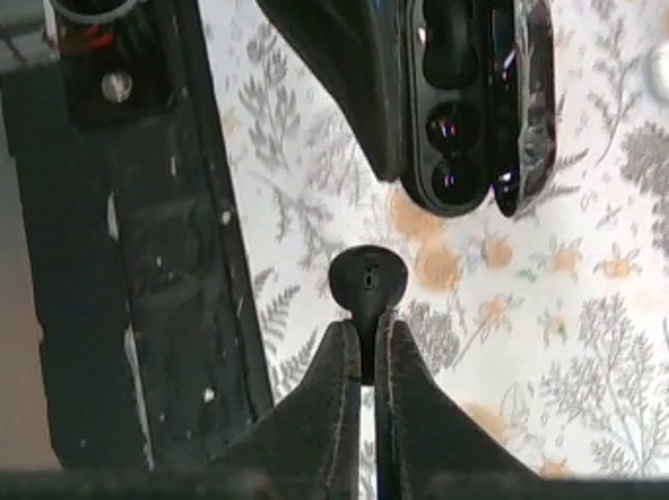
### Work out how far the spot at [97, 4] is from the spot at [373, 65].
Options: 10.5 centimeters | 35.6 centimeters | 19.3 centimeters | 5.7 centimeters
35.6 centimeters

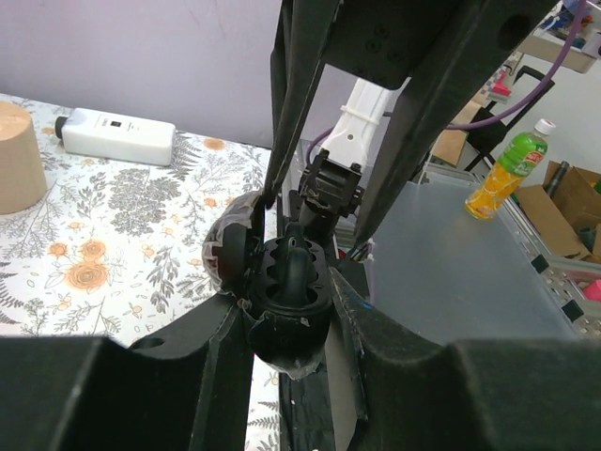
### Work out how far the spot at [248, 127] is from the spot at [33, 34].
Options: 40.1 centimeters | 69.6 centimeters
40.1 centimeters

